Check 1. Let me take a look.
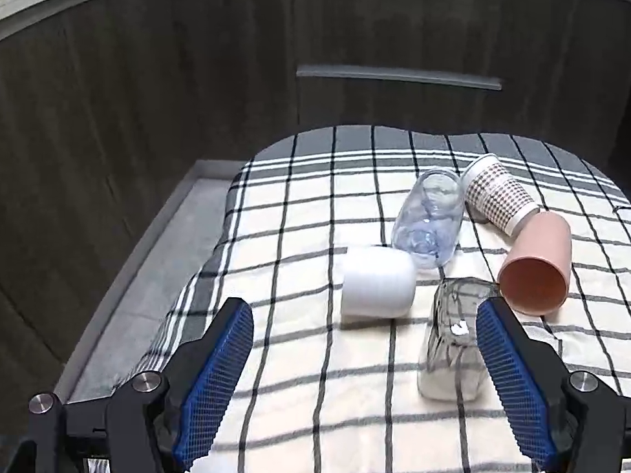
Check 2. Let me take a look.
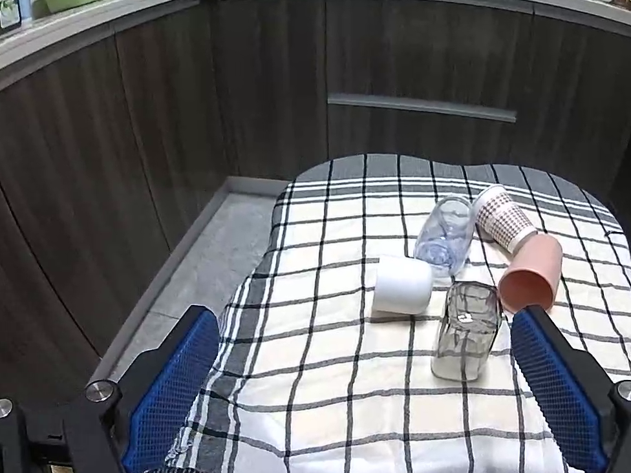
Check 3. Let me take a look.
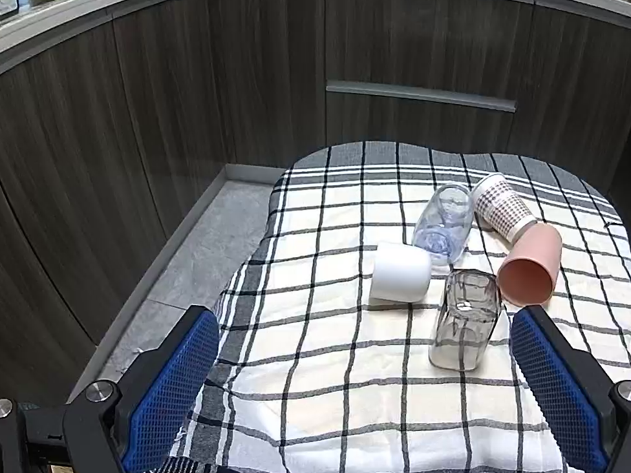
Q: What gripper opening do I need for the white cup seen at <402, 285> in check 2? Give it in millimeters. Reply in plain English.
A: 64mm
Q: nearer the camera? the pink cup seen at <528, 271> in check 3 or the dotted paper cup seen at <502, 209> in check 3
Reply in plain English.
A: The pink cup is closer.
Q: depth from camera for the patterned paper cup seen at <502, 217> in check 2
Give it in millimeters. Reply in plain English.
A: 545mm.
